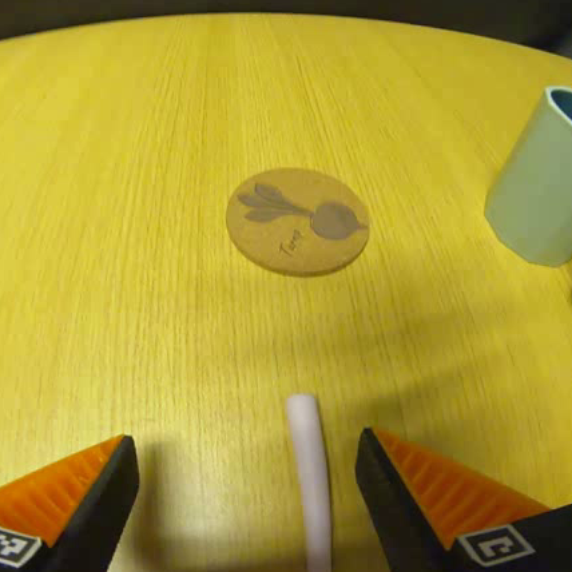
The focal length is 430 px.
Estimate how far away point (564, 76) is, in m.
0.428
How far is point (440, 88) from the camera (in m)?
0.349
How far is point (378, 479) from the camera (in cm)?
11.6
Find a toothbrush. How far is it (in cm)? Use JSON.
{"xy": [313, 525], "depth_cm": 13.7}
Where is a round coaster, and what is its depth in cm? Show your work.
Position in the image: (300, 221)
Edge pixels: (226, 221), (369, 221)
Span in pixels = 369 − 226 = 143 px
Actual span ≈ 8.0 cm
Distance = focal length × actual span / span in pixels = 430 × 8.0 / 143 = 24.1 cm
